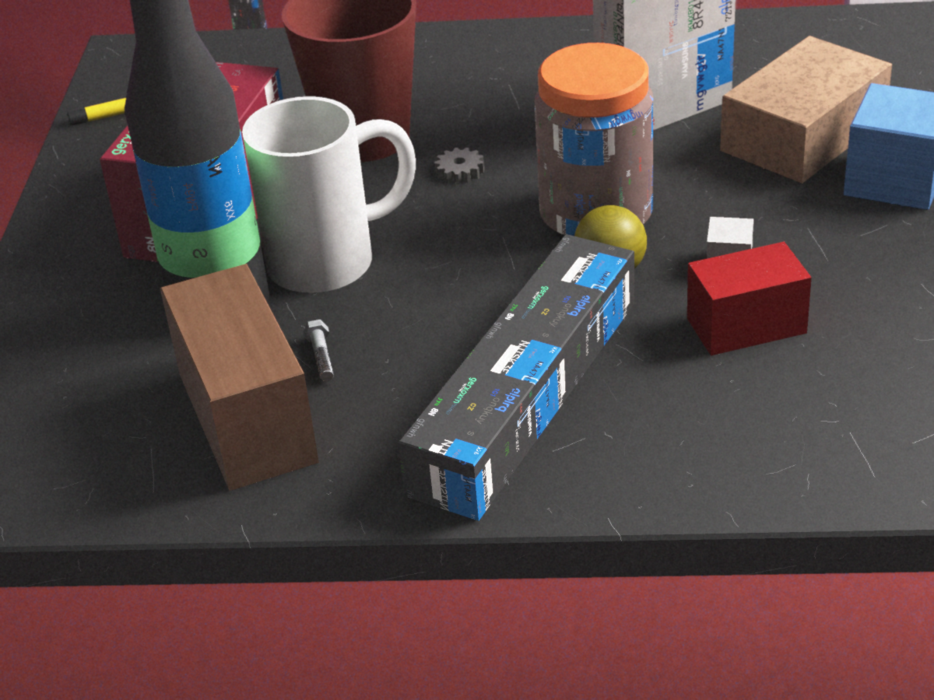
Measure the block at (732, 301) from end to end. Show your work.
True size ~ 7.0 cm
Endpoints: (687, 312), (810, 284)
Size in pixels = sqrt((810 - 687)**2 + (312 - 284)**2) = 126 px
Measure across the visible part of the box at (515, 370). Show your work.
True size ~ 5.6 cm
Endpoints: (477, 343), (561, 404)
Size in pixels = sqrt((561 - 477)**2 + (404 - 343)**2) = 104 px
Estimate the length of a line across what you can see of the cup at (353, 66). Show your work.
True size ~ 7.5 cm
Endpoints: (295, 63), (412, 69)
Size in pixels = sqrt((412 - 295)**2 + (69 - 63)**2) = 117 px
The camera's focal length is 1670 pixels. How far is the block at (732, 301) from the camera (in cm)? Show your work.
Depth = focal length * true size / size in pixels = 1670 * 7.0 / 126 = 92.8 cm
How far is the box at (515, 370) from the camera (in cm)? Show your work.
Depth = focal length * true size / size in pixels = 1670 * 5.6 / 104 = 89.9 cm
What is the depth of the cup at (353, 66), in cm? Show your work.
Depth = focal length * true size / size in pixels = 1670 * 7.5 / 117 = 107.1 cm
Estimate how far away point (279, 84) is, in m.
1.067
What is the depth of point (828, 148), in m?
1.058
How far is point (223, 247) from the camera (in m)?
0.939
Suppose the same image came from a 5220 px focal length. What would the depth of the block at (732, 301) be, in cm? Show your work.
Depth = focal length * true size / size in pixels = 5220 * 7.0 / 126 = 290.0 cm
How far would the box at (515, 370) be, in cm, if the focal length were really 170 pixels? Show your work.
Depth = focal length * true size / size in pixels = 170 * 5.6 / 104 = 9.2 cm
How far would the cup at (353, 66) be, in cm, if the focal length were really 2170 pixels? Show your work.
Depth = focal length * true size / size in pixels = 2170 * 7.5 / 117 = 139.1 cm
